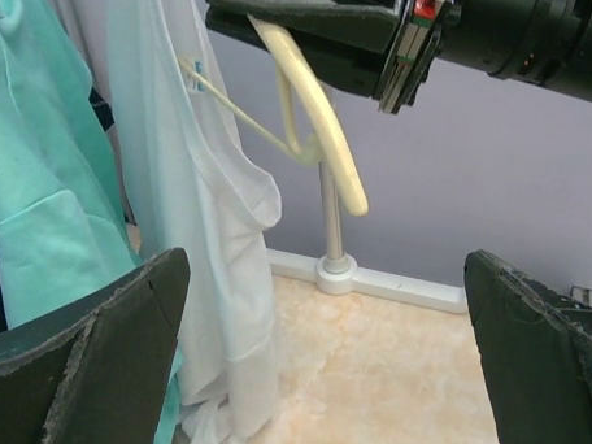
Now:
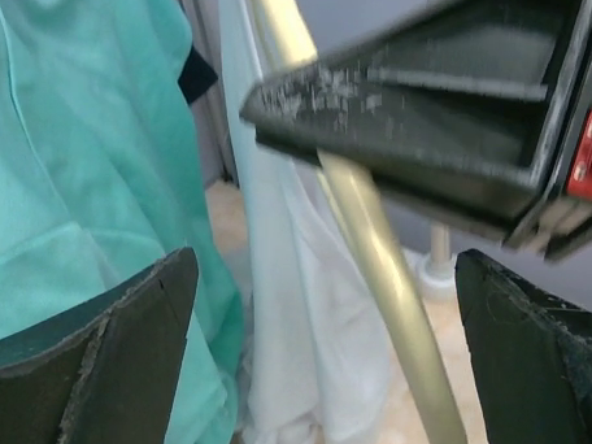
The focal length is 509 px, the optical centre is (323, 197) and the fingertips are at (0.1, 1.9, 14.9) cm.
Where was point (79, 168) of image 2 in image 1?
[56, 157]
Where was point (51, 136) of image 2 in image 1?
[36, 131]
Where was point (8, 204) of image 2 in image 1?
[28, 167]
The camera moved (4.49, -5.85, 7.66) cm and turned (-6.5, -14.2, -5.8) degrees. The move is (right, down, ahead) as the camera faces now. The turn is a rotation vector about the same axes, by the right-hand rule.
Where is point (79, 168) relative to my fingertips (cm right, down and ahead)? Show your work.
In image 1: (56, 157)
Lens distortion: small
With the camera's turn undone = (56, 157) rotated by (6.5, 14.2, 5.8) degrees = (205, 85)
Parallax in x = 205 − 79 = 126 px
Pixels from centre = 205 − 323 = -118 px
Depth = (focal length × move right − pixels from centre × move ahead) ÷ parallax = (509 × 4.49 − (-118) × 7.66) ÷ 126 = (2285.41 − (-903.88)) ÷ 126 = 3189.29 ÷ 126 = 25.3 cm
Right of the camera = (x − centre x) × depth ÷ focal length = (79 − 323) × 25.3 ÷ 509 = -12.1 cm
Down from the camera = (y − centre y) × depth ÷ focal length = (168 − 197) × 25.3 ÷ 509 = -1.4 cm
From the fingertips = (right, down, depth) − fingertips = (-12.1, -1.4, 25.3) − (0.1, 1.9, 14.9) = (-12.2, -3.3, 10.4) cm
Is that point where the fingertips would close? no
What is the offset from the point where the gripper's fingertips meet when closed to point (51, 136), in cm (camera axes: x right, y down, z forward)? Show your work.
In image 1: (36, 131)
Lens distortion: small
With the camera's turn undone = (36, 131) rotated by (6.5, 14.2, 5.8) degrees = (190, 60)
Parallax in x = 190 − 51 = 139 px
Pixels from centre = 190 − 323 = -133 px
Depth = (focal length × move right − pixels from centre × move ahead) ÷ parallax = (509 × 4.49 − (-133) × 7.66) ÷ 139 = (2285.41 − (-1018.78)) ÷ 139 = 3304.19 ÷ 139 = 23.8 cm
Right of the camera ≈ -12.9 cm
Down from the camera ≈ -2.8 cm
From the fingertips = (right, down, depth) − fingertips = (-12.9, -2.8, 23.8) − (0.1, 1.9, 14.9) = (-13.0, -4.7, 8.9) cm
Is that point where the fingertips would close? no
